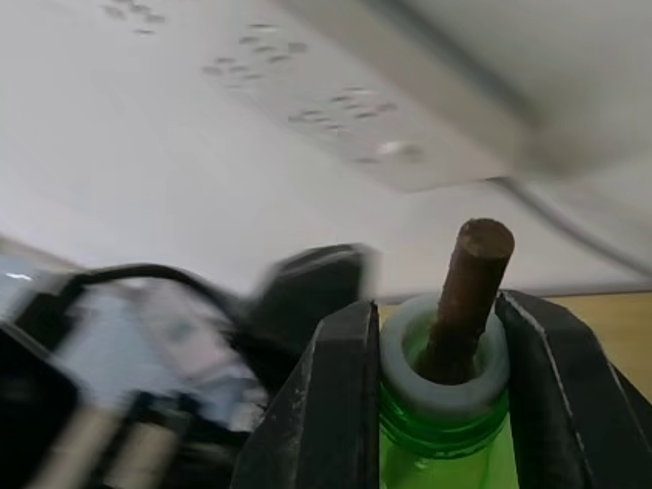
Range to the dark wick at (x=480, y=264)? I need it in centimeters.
6.9 centimeters
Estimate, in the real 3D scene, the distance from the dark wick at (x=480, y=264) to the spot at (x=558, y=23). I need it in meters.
0.161 meters
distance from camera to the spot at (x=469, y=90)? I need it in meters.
0.210 meters
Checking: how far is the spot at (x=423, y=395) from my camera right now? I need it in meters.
0.083 meters
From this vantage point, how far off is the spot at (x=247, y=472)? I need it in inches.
2.6 inches
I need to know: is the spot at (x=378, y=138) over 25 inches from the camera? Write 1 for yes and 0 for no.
0
